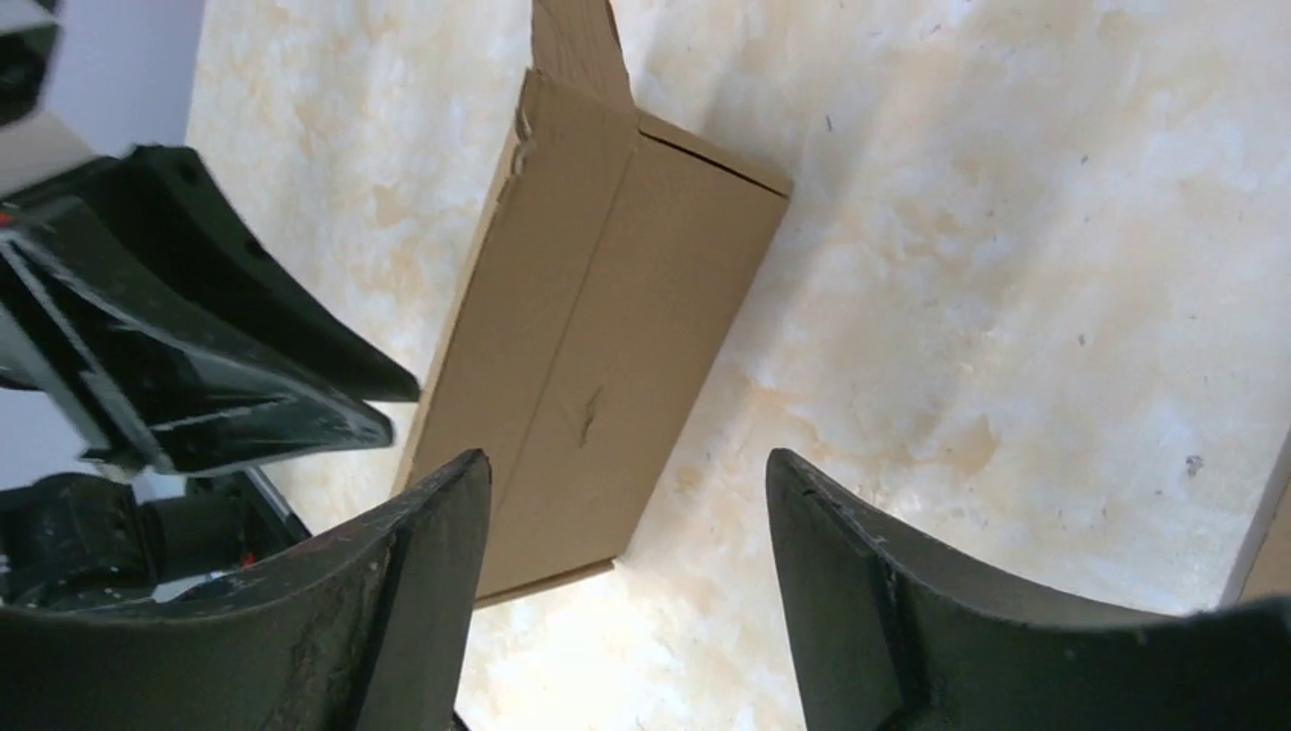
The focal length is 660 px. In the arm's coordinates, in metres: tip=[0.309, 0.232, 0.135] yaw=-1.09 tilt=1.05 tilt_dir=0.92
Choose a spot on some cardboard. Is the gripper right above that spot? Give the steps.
Cardboard: pixel (629, 221)
Spot straight below the gripper: (823, 433)
Gap right in the picture ≈ -0.030 m
Gap up in the picture ≈ 0.066 m
Picture right, in the arm's axes = (cos(yaw), sin(yaw)) = (cos(-1.09), sin(-1.09)) = (0.462, -0.887)
Picture up, in the arm's axes = (-sin(yaw), cos(yaw)) = (0.887, 0.462)
Move = gap right × picture right + gap up × picture up = -0.030 × (0.462, -0.887) + 0.066 × (0.887, 0.462) = (0.045, 0.057) m
Goal = tip + move = (0.309, 0.232) + (0.045, 0.057) = (0.354, 0.289) m
Distance to move = √(0.045² + 0.057²) = 0.073 m
Lined up (within 0.02 m)? 0.073 ≥ 0.02, so no
